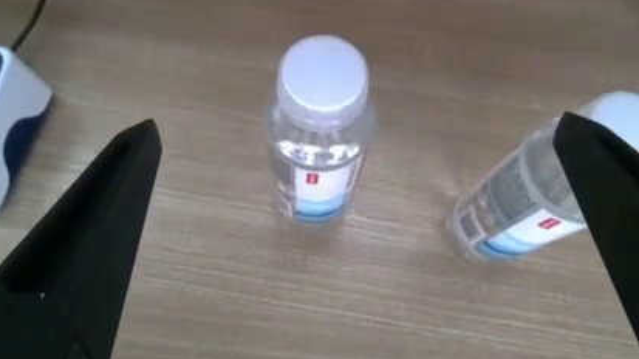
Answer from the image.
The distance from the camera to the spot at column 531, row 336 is 378 millimeters.
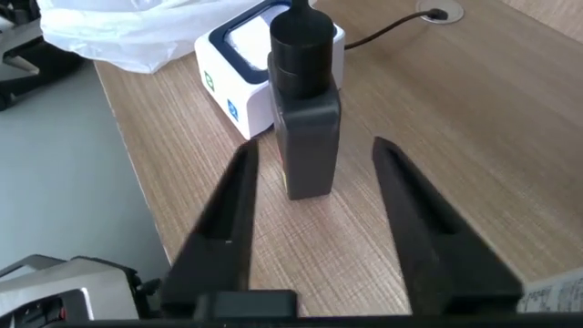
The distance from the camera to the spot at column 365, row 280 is 201 millimeters.
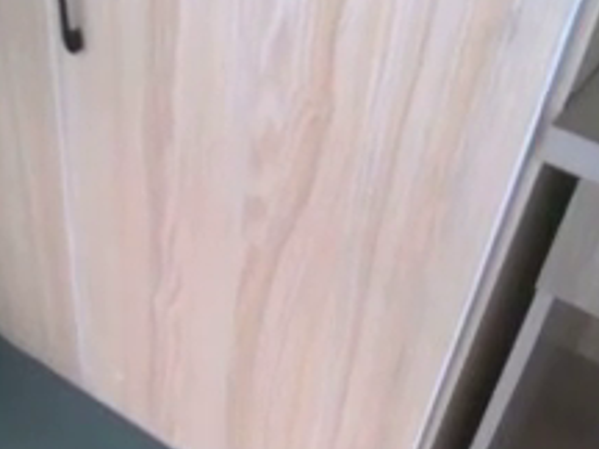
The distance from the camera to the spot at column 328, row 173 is 730 millimeters.
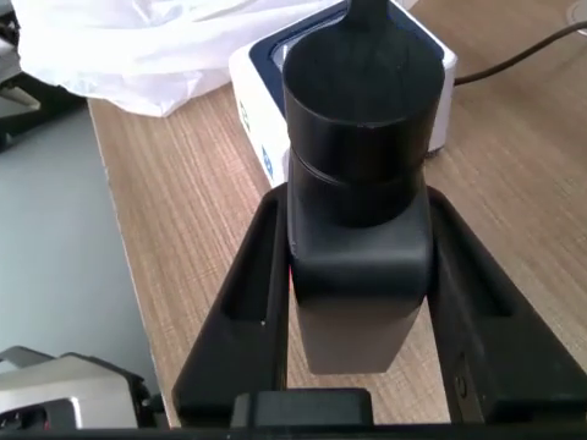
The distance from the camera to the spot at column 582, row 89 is 242 millimeters.
